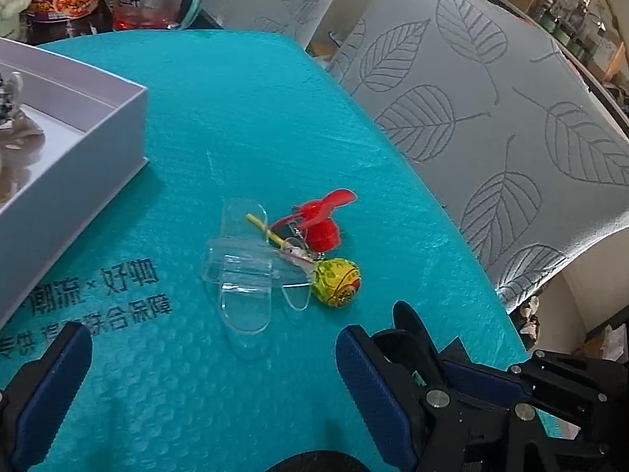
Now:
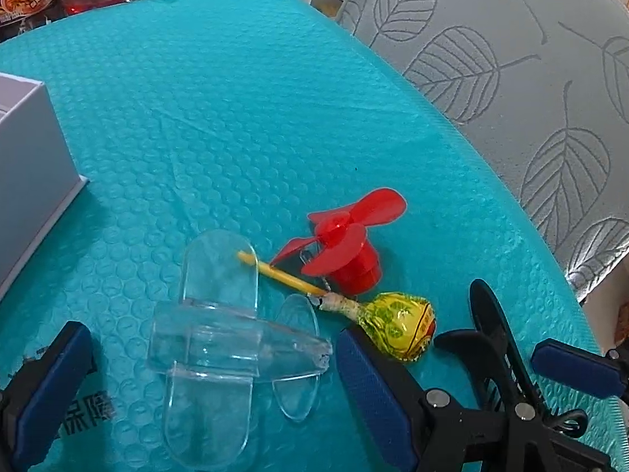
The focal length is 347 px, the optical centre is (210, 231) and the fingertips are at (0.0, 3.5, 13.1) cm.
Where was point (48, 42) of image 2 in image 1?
[109, 50]
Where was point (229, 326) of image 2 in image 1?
[251, 256]
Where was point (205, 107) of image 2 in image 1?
[230, 123]
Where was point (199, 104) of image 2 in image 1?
[226, 120]
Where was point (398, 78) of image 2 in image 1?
[370, 122]
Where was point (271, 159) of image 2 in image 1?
[275, 164]
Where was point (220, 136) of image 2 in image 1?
[241, 145]
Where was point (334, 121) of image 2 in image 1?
[319, 146]
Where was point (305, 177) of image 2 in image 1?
[296, 179]
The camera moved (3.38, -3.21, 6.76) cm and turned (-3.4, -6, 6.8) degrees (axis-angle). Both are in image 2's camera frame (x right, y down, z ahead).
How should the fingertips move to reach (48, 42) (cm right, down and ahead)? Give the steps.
Same point in image 1: (109, 50)
Lens distortion: too large to triangulate
Estimated depth ≈ 21.3 cm
Right of the camera ≈ -12.2 cm
Down from the camera ≈ -14.2 cm
Offset = (right, down, depth) - fingertips = (-12.2, -14.2, 21.3) - (0.0, 3.5, 13.1) = (-12.2, -17.7, 8.2) cm
Between the fingers? no
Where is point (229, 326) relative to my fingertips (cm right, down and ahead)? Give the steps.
Same point in image 1: (251, 256)
Lens distortion: small
With the camera's turn undone = (251, 256) rotated by (3.4, 6, -6.8) degrees = (290, 228)
Parallax in y = 228 - 326 = -98 px
Pixels from centre = 228 - 231 = -3 px
Depth = (focal length * move down - pixels from centre * move ahead) / parallax = (347 * (-3.21) - (-3) * 6.76) / (-98) = (-1113.87 - (-20.28)) / (-98) = -1093.59 / (-98) = 11.2 cm
Right of the camera = (x - centre x) * depth / focal length = (229 - 210) * 11.2 / 347 = 0.6 cm
Down from the camera = (y - centre y) * depth / focal length = (326 - 231) * 11.2 / 347 = 3.1 cm
Offset = (right, down, depth) - fingertips = (0.6, 3.1, 11.2) - (0.0, 3.5, 13.1) = (0.6, -0.4, -1.9) cm
Between the fingers? yes
